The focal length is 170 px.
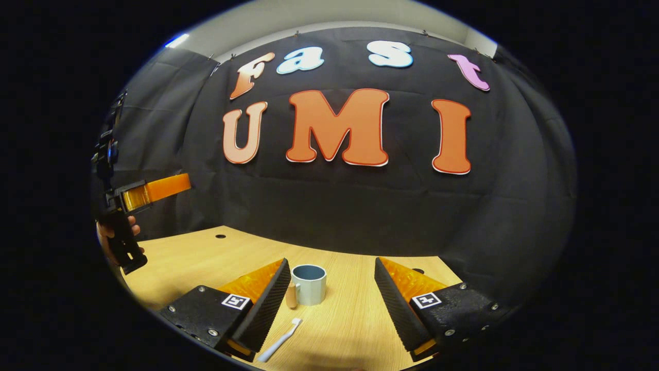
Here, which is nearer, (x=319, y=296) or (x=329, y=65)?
(x=319, y=296)

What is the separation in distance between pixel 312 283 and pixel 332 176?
1.362 ft

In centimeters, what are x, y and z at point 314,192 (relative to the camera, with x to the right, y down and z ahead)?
(-6.0, 1.2, 63.2)

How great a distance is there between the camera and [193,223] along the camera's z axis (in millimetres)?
737

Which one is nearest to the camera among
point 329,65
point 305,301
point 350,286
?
point 305,301

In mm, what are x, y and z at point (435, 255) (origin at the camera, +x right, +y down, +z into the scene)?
(445, 317, 539)

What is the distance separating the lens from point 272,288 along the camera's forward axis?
8.7 centimetres

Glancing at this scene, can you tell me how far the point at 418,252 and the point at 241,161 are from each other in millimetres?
927

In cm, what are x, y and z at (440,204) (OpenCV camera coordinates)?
(40.3, 6.3, 50.5)

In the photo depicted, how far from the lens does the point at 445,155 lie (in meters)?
0.465

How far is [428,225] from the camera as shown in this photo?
0.532 meters

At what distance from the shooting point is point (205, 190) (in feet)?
2.594

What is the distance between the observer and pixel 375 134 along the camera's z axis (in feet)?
1.723

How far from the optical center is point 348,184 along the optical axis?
590 mm

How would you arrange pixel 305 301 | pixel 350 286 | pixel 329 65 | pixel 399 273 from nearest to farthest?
pixel 399 273 < pixel 305 301 < pixel 350 286 < pixel 329 65

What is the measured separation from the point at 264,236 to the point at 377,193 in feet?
1.923

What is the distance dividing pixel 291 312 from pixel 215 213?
32.82 inches

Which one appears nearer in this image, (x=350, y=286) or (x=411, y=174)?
(x=350, y=286)

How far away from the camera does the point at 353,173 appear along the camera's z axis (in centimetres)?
57.6

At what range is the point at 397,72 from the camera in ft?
1.459

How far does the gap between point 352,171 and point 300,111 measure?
34.4cm

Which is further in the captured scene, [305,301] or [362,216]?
[362,216]

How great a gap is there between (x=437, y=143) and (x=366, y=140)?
0.262 metres
